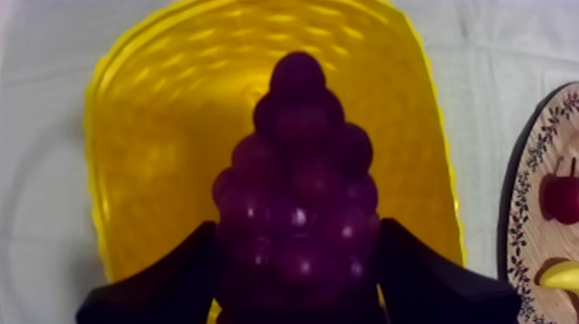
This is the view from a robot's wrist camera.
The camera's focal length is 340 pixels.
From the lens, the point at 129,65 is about 181 mm away.
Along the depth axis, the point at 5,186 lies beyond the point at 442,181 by 105 mm.
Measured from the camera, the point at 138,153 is 210 mm away.
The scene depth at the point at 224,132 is 271 mm.
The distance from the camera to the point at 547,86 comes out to 275 mm.
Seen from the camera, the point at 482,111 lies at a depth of 275 mm.
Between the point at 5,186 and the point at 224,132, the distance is 270 mm.
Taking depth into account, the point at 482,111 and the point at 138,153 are 296 mm apart.
